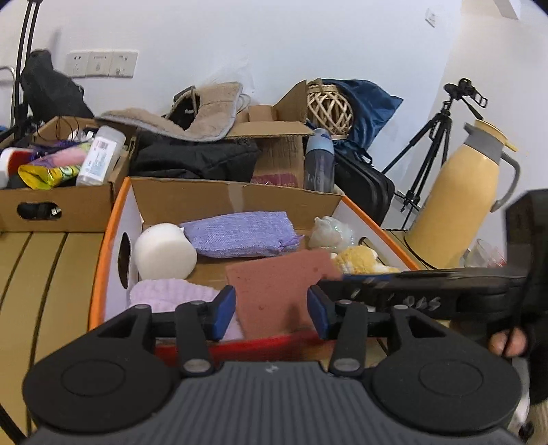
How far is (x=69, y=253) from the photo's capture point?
226 millimetres

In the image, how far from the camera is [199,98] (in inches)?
20.81

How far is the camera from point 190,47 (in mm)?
624

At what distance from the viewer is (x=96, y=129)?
1.354 feet

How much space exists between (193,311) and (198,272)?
0.18 metres

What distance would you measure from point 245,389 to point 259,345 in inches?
4.03

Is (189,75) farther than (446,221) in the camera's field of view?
Yes

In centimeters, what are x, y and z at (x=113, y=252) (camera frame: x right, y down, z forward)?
(-12.9, 1.9, 17.7)

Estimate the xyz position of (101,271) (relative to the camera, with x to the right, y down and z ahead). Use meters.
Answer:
(-0.118, 0.030, 0.146)

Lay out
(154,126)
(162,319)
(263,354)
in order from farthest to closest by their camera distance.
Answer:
(154,126)
(263,354)
(162,319)

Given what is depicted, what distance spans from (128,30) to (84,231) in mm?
692

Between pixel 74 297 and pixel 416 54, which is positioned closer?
pixel 74 297

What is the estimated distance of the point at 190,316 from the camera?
0.09 meters

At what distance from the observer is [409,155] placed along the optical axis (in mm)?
1178

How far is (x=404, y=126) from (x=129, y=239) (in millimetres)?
1288

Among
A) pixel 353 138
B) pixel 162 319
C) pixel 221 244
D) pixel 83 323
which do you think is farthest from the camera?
pixel 353 138

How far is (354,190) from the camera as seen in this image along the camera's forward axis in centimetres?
52.7

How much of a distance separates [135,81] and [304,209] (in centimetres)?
68.9

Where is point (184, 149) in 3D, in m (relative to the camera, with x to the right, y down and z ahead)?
(-0.137, -0.122, 0.368)

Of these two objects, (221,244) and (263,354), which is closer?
(263,354)

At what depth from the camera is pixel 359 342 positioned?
71mm

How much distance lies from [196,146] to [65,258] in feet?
0.83

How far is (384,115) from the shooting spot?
778 millimetres
